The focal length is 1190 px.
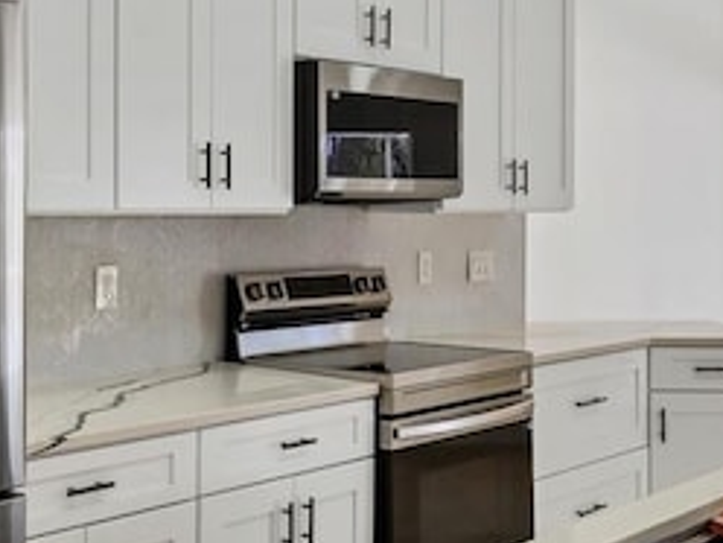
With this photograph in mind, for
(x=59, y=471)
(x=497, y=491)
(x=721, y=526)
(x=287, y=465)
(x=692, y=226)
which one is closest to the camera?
(x=721, y=526)

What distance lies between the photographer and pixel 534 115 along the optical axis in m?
4.22

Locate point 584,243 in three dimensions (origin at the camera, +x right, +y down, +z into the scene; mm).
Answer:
(1322, -174, 7277)

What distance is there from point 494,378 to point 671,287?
15.1ft

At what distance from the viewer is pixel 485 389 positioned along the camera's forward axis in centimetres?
344

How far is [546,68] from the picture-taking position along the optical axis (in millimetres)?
4253

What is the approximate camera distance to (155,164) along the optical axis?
2.87 meters

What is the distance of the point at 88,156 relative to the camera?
2.71 metres

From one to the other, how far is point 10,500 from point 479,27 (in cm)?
245

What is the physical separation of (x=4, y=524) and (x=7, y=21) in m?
0.87

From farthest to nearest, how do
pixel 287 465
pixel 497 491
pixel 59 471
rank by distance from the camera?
pixel 497 491, pixel 287 465, pixel 59 471

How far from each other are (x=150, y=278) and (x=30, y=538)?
1.12 m

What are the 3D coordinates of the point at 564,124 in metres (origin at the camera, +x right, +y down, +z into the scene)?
(0.73, -0.54, 4.37)

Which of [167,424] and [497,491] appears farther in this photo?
[497,491]

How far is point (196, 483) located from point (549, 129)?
86.7 inches

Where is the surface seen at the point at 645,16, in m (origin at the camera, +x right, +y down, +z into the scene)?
(1.78, -1.61, 7.60)

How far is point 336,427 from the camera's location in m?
2.98

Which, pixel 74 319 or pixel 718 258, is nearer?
pixel 74 319

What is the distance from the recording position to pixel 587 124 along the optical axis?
287 inches

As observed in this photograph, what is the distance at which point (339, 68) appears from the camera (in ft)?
10.8

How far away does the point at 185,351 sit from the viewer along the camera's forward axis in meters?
3.37

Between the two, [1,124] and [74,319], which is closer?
[1,124]

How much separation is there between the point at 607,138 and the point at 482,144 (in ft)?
11.9
